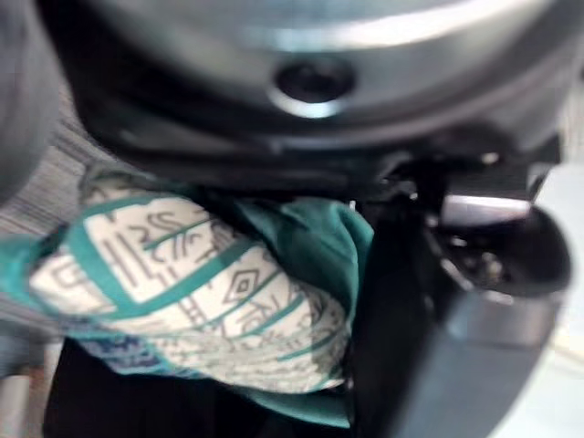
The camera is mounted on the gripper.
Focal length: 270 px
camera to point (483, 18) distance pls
approximately 3.8 cm
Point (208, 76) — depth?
approximately 4.4 cm
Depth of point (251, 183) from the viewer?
approximately 6.8 cm
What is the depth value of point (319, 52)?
approximately 4.1 cm
